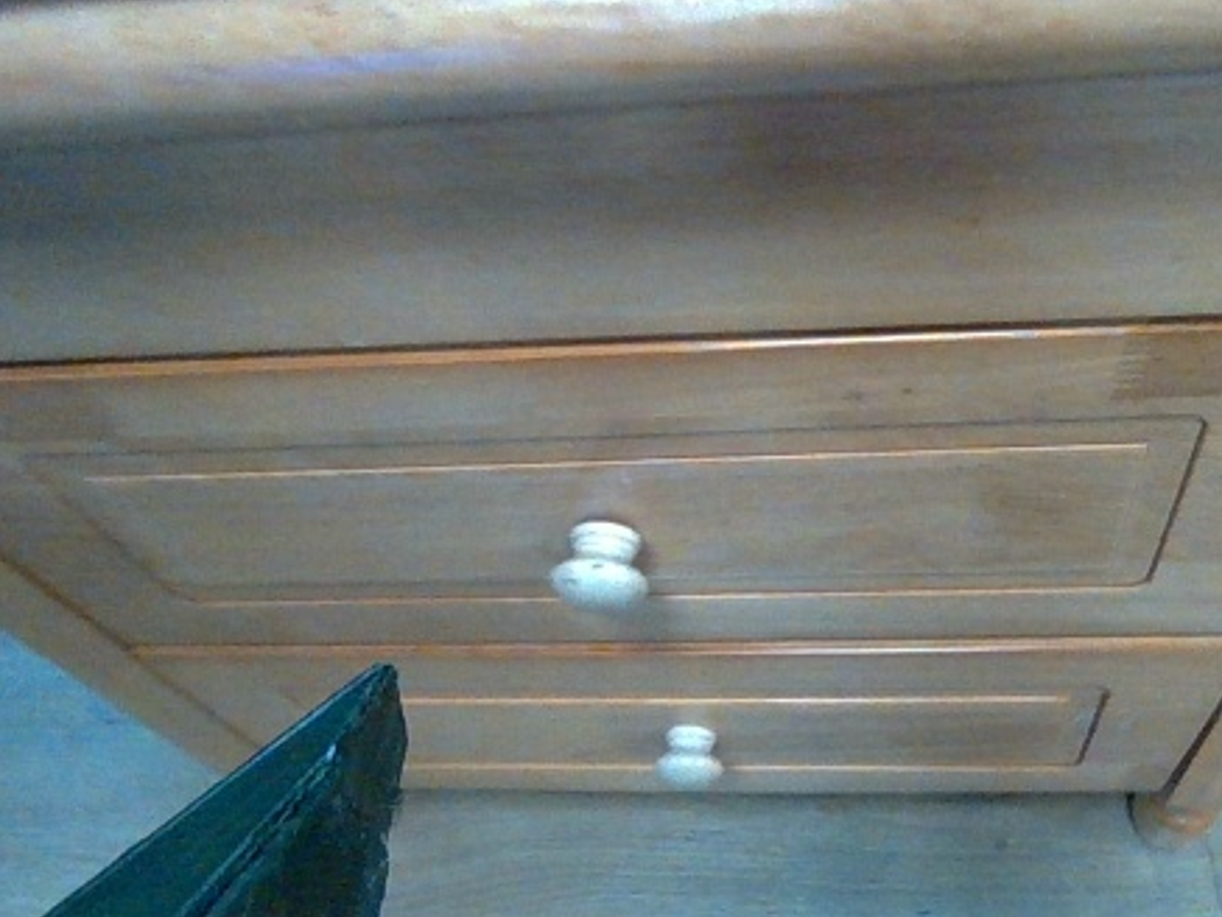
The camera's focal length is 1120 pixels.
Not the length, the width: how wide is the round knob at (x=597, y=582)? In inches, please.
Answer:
It's about 0.7 in across.
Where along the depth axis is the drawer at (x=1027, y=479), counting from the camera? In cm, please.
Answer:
26.1 cm from the camera.
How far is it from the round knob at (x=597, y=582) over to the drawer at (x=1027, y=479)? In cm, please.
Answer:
Somewhere around 10.6 cm.
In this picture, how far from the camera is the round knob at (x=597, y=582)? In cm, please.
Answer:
I'd estimate 27.3 cm.
